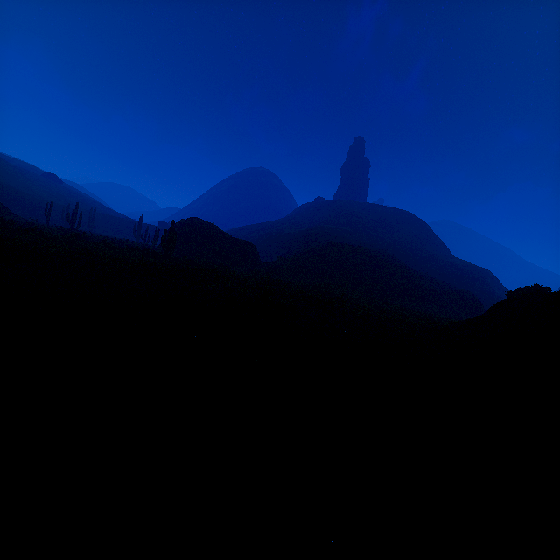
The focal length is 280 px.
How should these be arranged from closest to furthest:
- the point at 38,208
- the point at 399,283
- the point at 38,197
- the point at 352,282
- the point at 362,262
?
the point at 352,282, the point at 399,283, the point at 362,262, the point at 38,208, the point at 38,197

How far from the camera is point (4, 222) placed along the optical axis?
18688 millimetres

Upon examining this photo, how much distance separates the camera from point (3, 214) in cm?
2908

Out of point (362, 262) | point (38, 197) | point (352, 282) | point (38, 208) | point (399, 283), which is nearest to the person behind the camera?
point (352, 282)

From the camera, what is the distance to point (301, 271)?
1209 inches

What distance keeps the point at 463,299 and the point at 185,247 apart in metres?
35.3

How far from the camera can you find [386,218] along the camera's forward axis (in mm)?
70812

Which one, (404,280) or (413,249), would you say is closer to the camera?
(404,280)

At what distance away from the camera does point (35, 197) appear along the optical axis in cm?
5478

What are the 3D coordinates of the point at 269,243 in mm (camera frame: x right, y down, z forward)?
(-2179, -7234, 55781)

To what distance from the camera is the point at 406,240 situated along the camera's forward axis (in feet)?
203

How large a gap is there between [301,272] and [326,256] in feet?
19.7

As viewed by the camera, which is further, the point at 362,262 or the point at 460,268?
the point at 460,268

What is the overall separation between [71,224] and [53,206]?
88.6 ft

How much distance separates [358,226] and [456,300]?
30.7m

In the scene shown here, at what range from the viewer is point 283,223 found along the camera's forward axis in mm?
73750

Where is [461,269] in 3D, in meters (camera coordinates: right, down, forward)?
(36.43, -2.19, 56.19)

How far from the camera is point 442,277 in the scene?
171ft

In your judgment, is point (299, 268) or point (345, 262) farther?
point (345, 262)

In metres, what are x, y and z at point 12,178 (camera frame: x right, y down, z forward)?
(-55.22, -20.88, 57.84)

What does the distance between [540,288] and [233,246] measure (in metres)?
26.3

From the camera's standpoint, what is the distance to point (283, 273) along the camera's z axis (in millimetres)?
29609

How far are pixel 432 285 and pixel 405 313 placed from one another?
2138 centimetres
